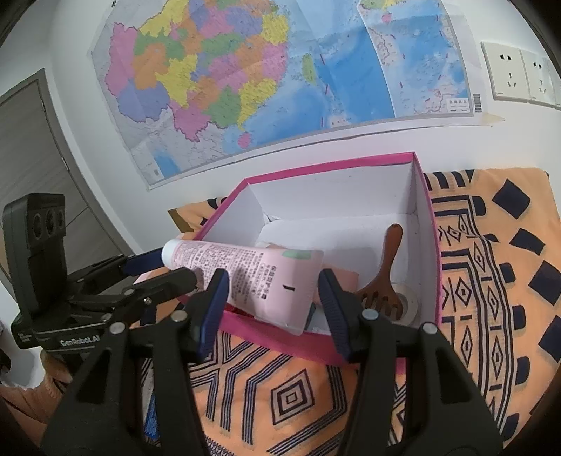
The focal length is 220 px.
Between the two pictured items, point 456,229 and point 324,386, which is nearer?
point 324,386

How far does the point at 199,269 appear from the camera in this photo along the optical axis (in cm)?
15.5

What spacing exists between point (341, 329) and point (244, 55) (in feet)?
1.267

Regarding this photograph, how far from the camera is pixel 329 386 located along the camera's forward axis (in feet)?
0.536

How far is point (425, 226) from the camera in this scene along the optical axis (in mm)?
193

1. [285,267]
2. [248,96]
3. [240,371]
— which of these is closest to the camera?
[285,267]

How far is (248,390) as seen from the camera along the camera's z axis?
0.617ft

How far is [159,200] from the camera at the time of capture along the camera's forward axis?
0.717m

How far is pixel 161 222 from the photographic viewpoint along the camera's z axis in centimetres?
83.1

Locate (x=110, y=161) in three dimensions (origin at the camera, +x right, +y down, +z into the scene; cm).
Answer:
(-73.0, -26.6, 74.9)

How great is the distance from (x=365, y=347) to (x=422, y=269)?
0.204m

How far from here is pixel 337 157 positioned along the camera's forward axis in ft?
1.106

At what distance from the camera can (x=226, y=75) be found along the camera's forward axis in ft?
1.050

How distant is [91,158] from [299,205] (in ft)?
4.022

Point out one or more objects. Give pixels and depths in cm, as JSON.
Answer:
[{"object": "comb", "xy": [384, 277], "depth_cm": 21.7}]

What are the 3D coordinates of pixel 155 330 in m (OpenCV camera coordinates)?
(-0.043, 0.041, 0.064)

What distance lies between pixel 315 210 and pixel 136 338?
340mm

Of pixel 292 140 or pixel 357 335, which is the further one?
pixel 292 140
